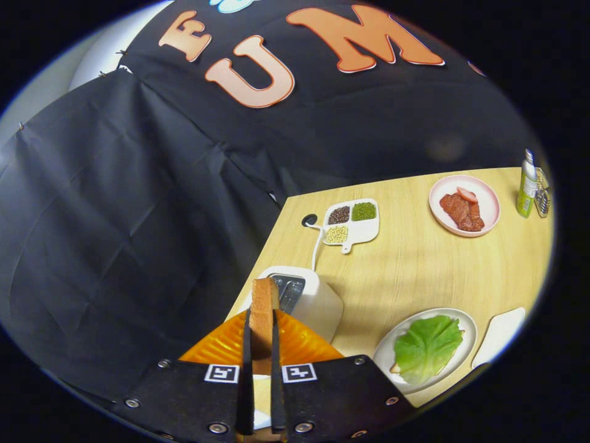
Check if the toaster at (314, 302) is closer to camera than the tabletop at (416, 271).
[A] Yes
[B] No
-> A
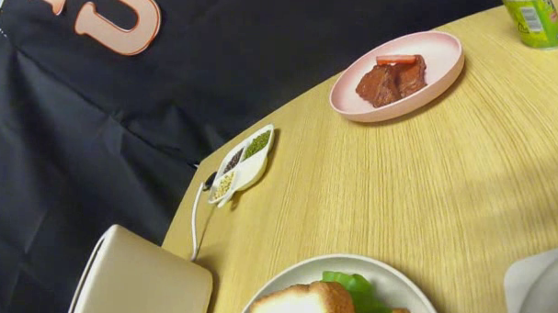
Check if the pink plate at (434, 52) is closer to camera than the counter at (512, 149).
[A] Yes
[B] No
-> B
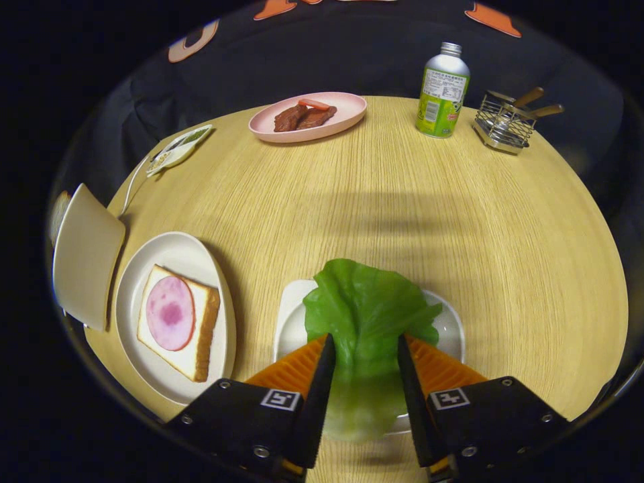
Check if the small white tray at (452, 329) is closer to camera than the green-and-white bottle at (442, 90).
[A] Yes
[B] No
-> A
